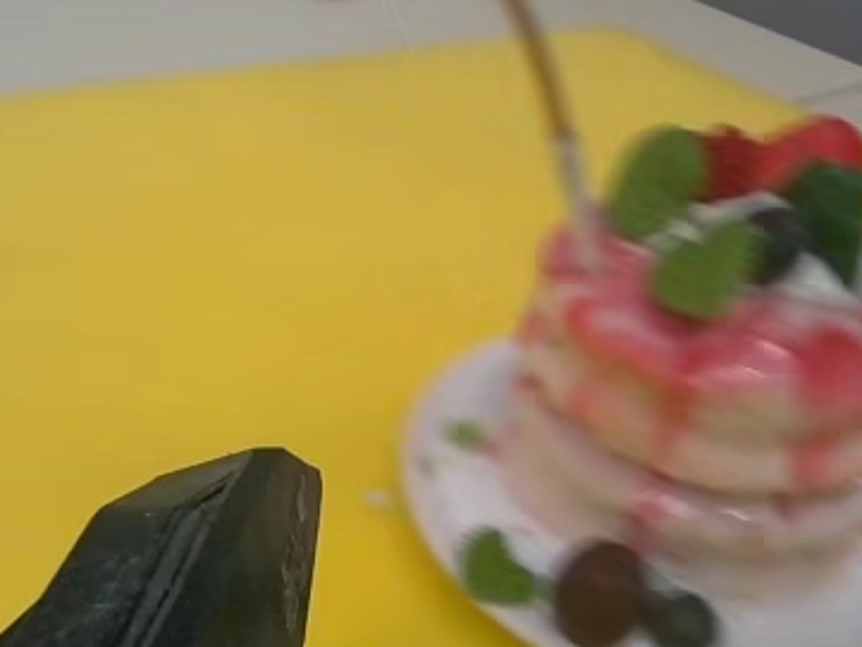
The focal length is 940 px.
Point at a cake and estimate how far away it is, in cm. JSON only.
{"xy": [729, 352], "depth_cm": 15.8}
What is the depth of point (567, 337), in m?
0.175
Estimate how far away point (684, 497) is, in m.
0.171
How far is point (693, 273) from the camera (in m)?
0.158
